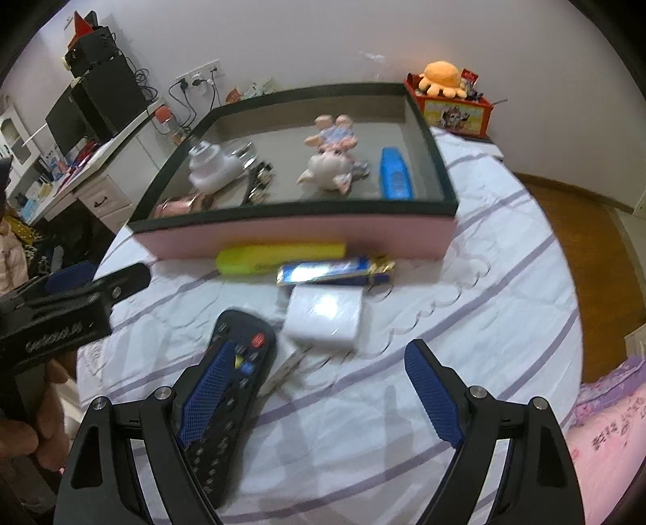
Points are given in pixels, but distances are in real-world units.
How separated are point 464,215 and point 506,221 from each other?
0.045m

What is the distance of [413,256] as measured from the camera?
0.580ft

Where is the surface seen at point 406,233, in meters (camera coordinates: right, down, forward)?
(0.058, -0.029, 0.157)

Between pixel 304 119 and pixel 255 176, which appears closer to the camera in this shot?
pixel 255 176

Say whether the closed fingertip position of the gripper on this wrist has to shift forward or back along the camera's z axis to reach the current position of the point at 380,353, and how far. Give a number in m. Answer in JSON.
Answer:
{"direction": "forward", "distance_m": 0.022}

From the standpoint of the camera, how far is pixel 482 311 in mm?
148

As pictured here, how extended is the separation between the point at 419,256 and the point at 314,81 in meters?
1.042

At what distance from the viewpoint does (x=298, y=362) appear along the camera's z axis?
0.158 m

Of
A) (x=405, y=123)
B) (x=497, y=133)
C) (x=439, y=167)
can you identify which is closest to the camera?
(x=439, y=167)

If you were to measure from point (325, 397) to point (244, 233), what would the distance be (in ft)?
0.419

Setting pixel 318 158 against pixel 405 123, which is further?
pixel 405 123

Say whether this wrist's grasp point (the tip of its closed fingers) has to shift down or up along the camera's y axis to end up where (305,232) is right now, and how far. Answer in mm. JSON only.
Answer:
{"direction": "up", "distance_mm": 67}

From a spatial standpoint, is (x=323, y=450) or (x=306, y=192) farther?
(x=306, y=192)

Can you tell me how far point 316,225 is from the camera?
16.3 cm

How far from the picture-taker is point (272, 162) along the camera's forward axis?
0.877 feet

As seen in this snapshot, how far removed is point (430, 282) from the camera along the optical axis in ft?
0.551

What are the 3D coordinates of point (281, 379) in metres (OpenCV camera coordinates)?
(-0.024, 0.067, 0.152)

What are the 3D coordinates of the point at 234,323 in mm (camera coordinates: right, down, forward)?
(-51, 28, 145)

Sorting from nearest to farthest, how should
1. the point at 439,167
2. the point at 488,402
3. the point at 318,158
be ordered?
the point at 488,402 < the point at 439,167 < the point at 318,158

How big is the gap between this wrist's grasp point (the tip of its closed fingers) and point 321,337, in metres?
0.019

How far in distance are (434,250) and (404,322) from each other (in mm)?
57

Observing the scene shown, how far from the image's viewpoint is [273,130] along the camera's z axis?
310mm

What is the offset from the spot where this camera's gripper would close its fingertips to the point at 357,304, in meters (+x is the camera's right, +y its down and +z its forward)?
(0.023, -0.020, 0.021)

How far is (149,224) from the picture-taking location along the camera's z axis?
181mm

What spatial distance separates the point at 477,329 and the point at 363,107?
0.297m

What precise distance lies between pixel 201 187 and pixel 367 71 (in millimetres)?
910

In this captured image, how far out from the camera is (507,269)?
15.8 centimetres
